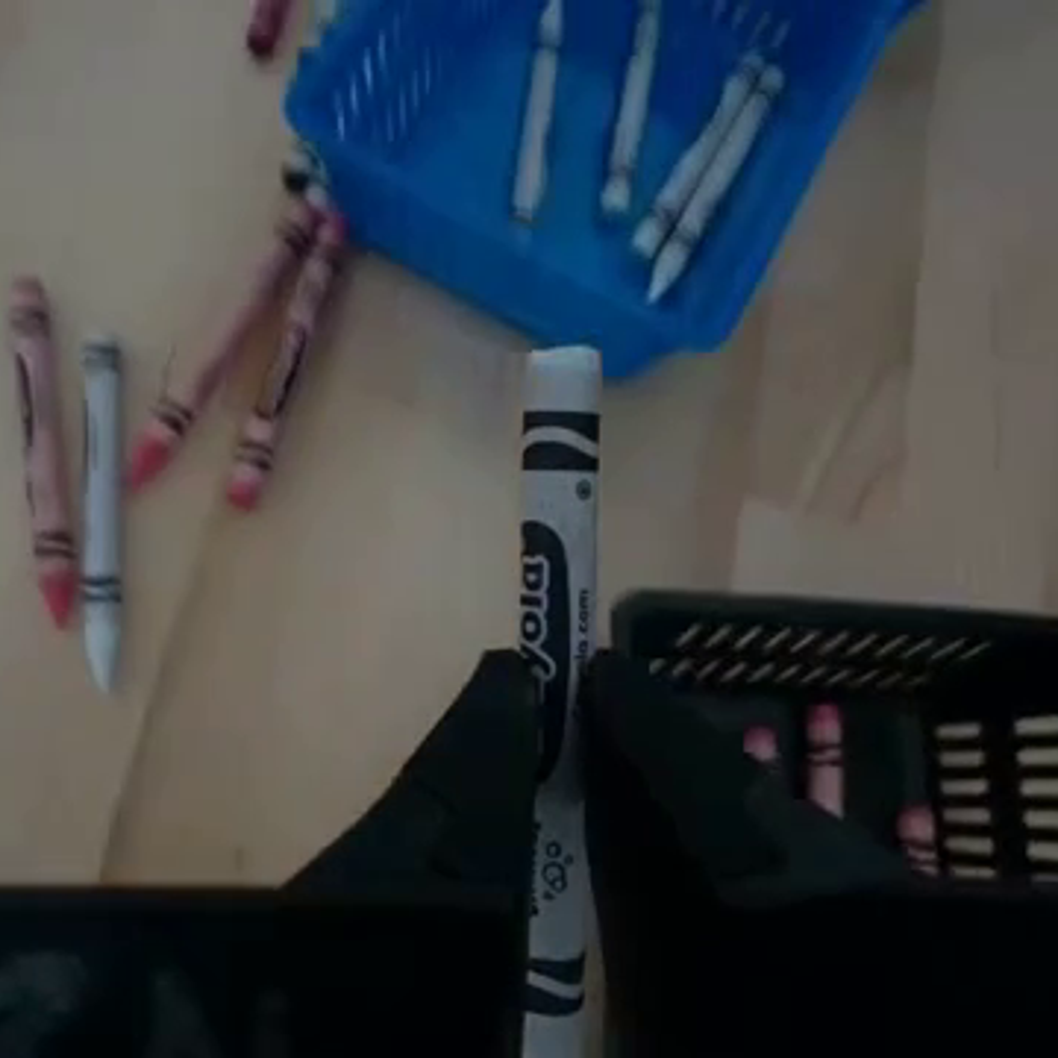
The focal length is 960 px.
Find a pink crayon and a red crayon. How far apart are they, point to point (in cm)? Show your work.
Pink crayon: at (189, 392), depth ≈ 24.6 cm
Red crayon: at (33, 348), depth ≈ 24.3 cm
Offset in the image plane ≈ 4.1 cm
Depth offset = 24.6 - 24.3 = 0.3 cm
Straight-line distance = √(offset in the image plane² + depth offset²) = √(4.1² + 0.3²) = 4.1 cm
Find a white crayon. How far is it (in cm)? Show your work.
Position in the image: (98, 351)
Opposite edges: (101, 336), (101, 689)
Apparent size = 689 - 336 = 353 px
Physical size ≈ 9.0 cm
Distance from the camera = focal length × physical size / apparent size = 960 × 9.0 / 353 = 24.5 cm
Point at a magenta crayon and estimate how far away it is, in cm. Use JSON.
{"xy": [824, 718], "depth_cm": 24.0}
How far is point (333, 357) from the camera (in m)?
0.26
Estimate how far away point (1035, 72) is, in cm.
31.6
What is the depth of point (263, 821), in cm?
22.7
